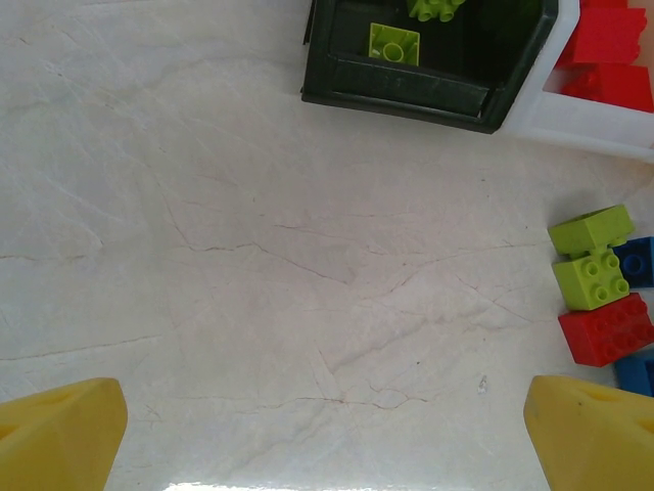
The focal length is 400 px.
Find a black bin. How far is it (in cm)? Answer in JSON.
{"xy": [477, 56], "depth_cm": 25.3}
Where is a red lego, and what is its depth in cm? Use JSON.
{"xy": [603, 335], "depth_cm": 24.3}
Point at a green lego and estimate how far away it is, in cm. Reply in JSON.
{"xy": [591, 281], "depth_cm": 24.7}
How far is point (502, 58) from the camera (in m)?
0.226
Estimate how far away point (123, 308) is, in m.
0.215
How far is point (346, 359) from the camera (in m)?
0.232
